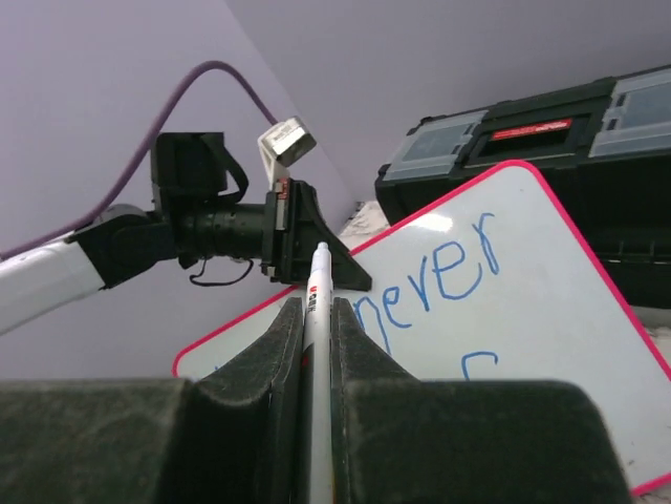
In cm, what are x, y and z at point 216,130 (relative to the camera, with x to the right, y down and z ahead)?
(-23.7, -24.0, 79.9)

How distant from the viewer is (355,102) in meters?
0.790

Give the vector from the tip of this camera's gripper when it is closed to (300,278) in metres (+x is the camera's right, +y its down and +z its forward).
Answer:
(-0.030, 0.004, 0.245)

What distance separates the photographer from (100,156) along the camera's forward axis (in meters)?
0.674

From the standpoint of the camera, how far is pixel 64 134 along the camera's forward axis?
0.640 metres

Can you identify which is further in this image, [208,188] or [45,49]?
[45,49]

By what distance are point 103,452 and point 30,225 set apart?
747mm

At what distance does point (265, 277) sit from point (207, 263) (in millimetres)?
138

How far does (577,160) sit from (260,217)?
309 millimetres

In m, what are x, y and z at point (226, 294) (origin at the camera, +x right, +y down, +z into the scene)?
(-0.226, 0.082, 0.838)

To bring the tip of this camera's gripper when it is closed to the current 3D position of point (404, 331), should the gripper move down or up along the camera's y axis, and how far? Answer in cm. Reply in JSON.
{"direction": "down", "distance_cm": 5.3}

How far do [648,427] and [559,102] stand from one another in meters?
0.351

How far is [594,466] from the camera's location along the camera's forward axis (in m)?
0.030

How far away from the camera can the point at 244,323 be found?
414 mm

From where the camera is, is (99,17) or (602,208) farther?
(99,17)

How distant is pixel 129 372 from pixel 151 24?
2.004 ft

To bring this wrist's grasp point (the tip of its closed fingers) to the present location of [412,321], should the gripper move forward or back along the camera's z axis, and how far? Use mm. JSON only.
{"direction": "forward", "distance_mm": 237}

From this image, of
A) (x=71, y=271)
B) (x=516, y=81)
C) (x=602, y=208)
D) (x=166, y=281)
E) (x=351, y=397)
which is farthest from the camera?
(x=166, y=281)

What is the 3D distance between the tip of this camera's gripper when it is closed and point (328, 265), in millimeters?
32

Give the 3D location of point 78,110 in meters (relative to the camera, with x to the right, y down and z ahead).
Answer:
(-0.414, -0.228, 0.648)

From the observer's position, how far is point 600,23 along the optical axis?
1.535 feet

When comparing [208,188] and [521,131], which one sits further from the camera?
[521,131]

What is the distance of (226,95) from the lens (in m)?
0.806

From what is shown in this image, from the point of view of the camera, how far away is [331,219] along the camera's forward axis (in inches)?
39.56

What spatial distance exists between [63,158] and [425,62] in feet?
1.927

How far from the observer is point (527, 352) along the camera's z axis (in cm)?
36.5

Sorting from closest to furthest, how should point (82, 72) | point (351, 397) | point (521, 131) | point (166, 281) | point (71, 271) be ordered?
1. point (351, 397)
2. point (71, 271)
3. point (521, 131)
4. point (82, 72)
5. point (166, 281)
